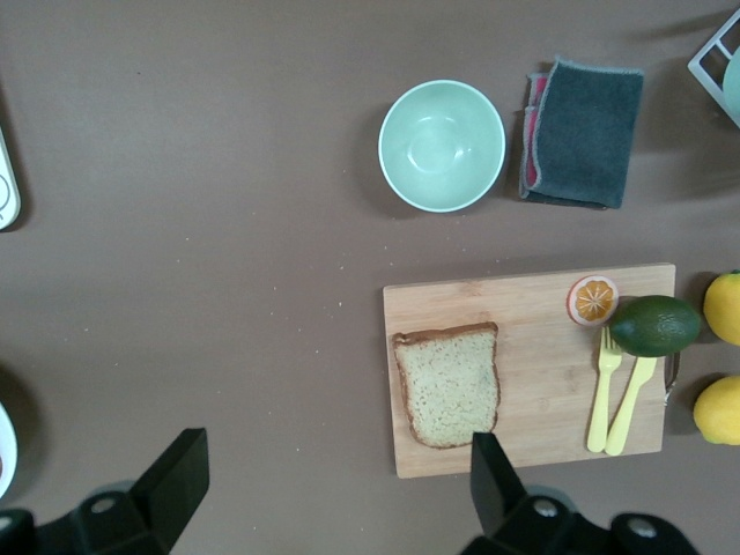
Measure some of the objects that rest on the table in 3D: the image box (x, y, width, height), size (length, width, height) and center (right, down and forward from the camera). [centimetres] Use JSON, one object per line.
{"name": "folded teal cloth", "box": [519, 58, 125, 150], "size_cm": [13.9, 11.5, 4.3], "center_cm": [21.5, -14.4, 45.1]}
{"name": "mint green bowl", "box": [378, 80, 127, 133], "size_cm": [11.7, 11.6, 5.0], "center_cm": [6.8, -12.8, 44.5]}

